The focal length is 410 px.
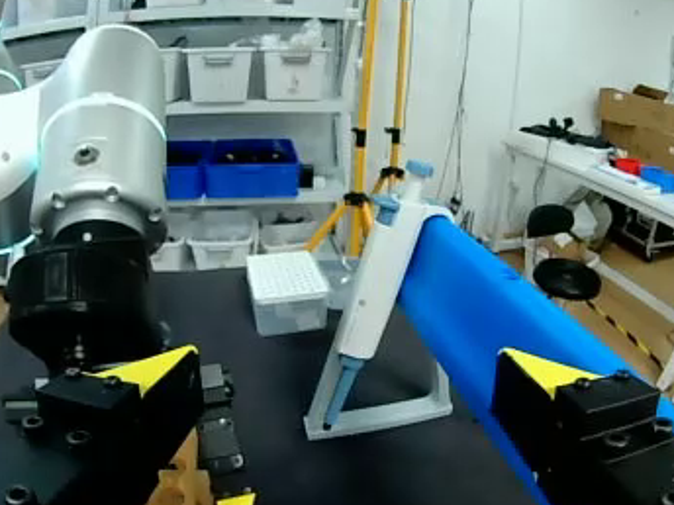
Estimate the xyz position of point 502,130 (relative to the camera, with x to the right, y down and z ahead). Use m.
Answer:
(1.130, -0.819, 2.570)

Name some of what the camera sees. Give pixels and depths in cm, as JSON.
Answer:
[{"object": "pipette", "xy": [371, 288], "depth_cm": 27.5}, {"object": "white tip box", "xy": [283, 288], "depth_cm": 56.8}]

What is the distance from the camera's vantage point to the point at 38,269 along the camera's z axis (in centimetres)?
13.6

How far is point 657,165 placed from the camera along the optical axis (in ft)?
7.319

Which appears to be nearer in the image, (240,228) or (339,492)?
(339,492)

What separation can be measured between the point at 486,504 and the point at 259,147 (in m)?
2.050

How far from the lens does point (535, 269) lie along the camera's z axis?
1.641 metres

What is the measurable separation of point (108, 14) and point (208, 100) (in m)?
0.617

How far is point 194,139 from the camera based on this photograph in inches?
85.63

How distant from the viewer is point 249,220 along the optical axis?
84.02 inches

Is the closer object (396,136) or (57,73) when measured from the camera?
(57,73)

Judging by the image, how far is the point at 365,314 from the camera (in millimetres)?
282

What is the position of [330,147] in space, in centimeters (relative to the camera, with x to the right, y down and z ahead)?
(-4.2, -60.6, 234.3)

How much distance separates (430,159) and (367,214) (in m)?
0.902

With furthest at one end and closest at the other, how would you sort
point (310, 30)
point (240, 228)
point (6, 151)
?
point (240, 228) → point (310, 30) → point (6, 151)

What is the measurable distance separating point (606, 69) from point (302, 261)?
3.256 metres

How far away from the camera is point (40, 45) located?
1.628m

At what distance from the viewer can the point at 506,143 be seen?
225.1 centimetres
